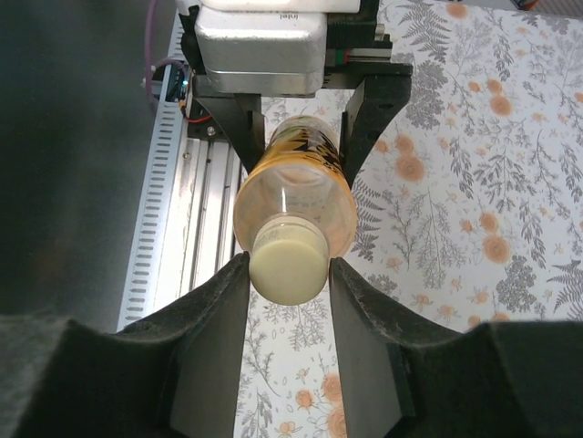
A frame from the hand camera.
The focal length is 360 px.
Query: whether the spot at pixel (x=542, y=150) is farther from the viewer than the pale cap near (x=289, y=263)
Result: Yes
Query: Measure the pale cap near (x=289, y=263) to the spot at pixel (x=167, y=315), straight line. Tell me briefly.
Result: Somewhere around 0.056 m.
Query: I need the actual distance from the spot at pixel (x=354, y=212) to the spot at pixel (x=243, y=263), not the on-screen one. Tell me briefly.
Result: Best guess: 0.061 m.
